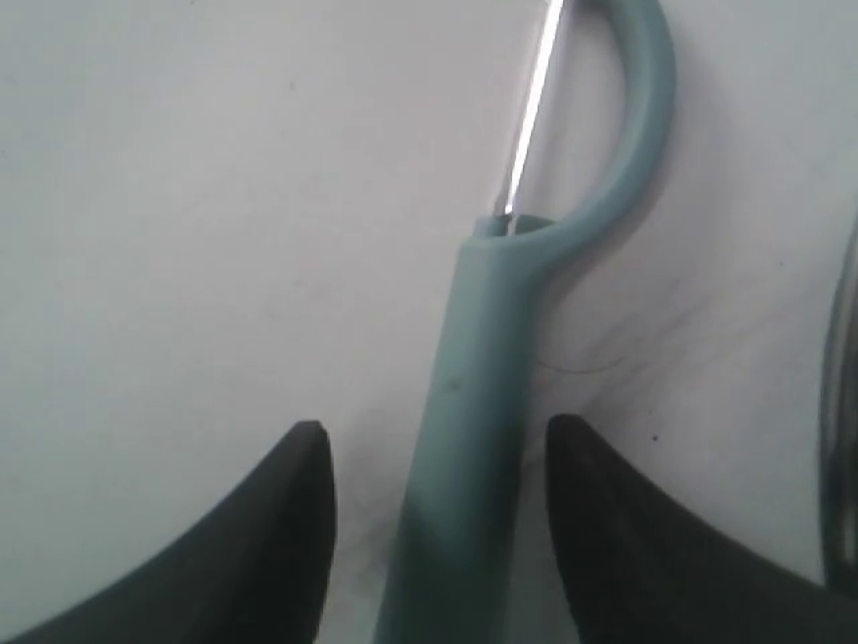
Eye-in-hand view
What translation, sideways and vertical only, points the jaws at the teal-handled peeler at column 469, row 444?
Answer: right by 0.6 centimetres, then up by 0.8 centimetres
